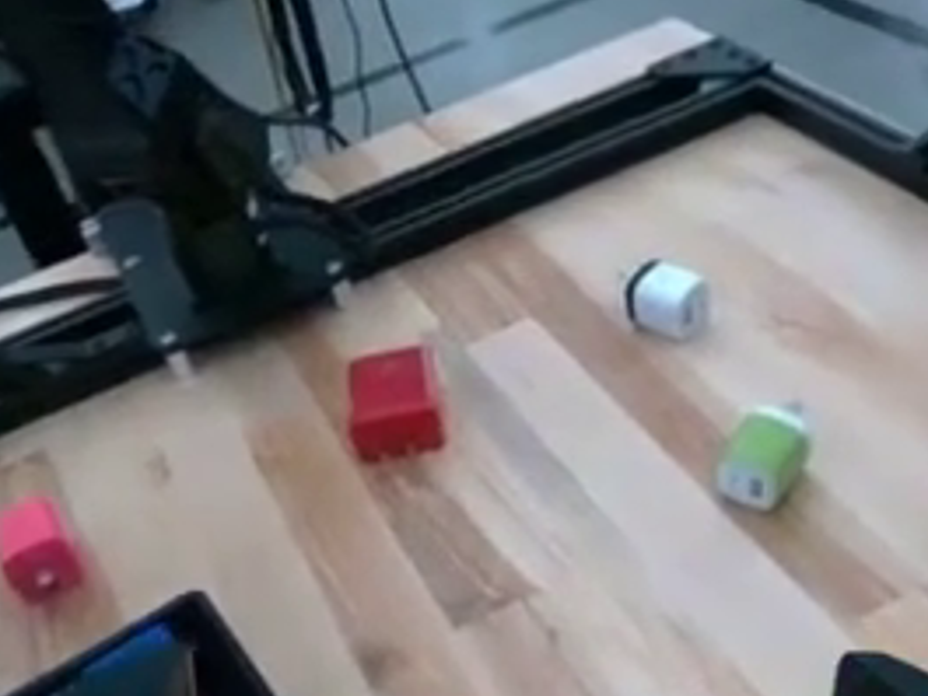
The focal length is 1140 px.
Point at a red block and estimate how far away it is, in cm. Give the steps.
Location: (397, 428)
Edge pixels: (351, 410), (438, 396)
Apparent size = √((438 - 351)² + (410 - 396)²) = 88 px
Actual size ≈ 4.4 cm
Depth = focal length × actual size / apparent size = 1140 × 4.4 / 88 = 57.0 cm
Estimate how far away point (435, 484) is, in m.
0.560
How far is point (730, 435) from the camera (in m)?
0.538
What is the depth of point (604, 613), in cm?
47.8
